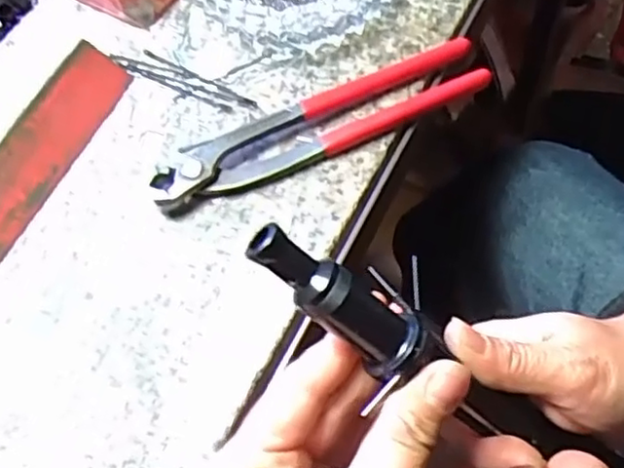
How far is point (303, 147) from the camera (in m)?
0.37
